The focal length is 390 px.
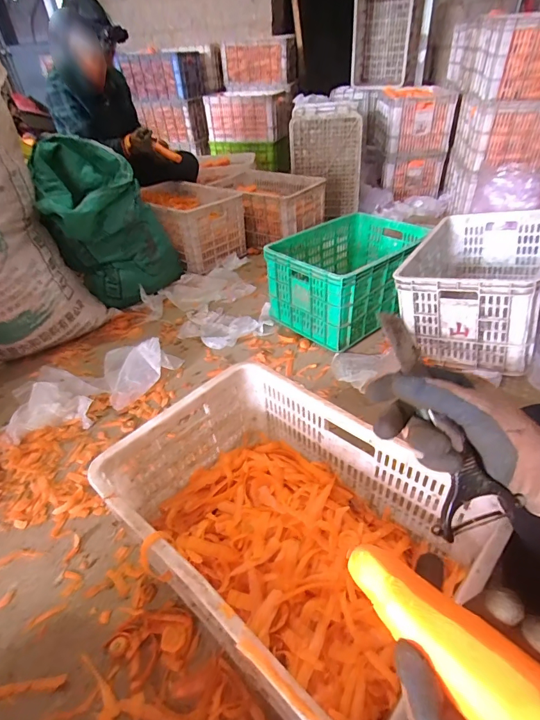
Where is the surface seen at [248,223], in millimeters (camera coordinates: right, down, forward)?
(-96, -642, 1867)

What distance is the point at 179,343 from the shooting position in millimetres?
1296

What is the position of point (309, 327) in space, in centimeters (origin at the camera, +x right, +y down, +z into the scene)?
(13.0, -10.4, 125.4)

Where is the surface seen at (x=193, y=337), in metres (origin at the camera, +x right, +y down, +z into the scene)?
(-0.258, -0.073, 1.332)

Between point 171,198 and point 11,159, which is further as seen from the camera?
point 171,198

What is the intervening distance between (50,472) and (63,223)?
2.529 ft

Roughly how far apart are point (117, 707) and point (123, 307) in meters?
1.21

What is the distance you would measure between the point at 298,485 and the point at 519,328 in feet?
2.17

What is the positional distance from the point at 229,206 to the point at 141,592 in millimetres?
1517

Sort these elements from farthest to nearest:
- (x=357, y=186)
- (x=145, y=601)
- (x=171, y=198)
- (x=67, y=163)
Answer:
(x=357, y=186)
(x=171, y=198)
(x=67, y=163)
(x=145, y=601)

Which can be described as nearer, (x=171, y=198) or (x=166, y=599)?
(x=166, y=599)

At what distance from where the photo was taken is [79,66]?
1.61 m

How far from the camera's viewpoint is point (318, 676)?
1.574ft

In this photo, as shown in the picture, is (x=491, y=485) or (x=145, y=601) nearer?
(x=491, y=485)

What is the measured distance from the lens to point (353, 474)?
709 mm

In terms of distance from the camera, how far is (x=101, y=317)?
141.7 centimetres

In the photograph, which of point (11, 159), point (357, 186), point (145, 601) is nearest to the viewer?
point (145, 601)

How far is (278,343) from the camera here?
4.191 feet

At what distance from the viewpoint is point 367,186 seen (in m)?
2.14

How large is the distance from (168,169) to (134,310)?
32.19 inches

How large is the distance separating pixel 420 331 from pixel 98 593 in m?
0.97

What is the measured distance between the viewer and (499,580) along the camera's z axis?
0.49 metres

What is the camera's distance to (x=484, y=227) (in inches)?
51.07
